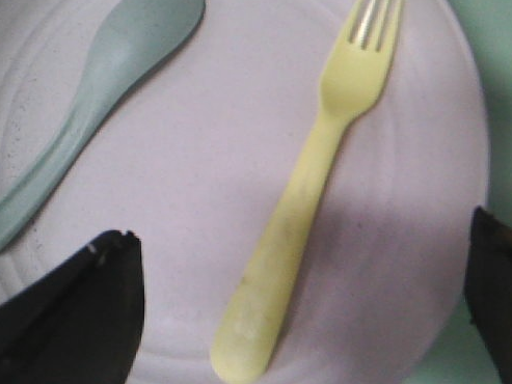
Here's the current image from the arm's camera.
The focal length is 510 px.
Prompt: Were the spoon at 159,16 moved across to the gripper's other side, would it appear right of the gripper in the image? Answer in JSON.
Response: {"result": "yes"}

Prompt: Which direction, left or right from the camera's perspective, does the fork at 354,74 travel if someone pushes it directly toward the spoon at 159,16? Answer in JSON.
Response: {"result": "left"}

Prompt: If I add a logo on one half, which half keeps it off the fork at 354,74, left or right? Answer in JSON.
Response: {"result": "left"}

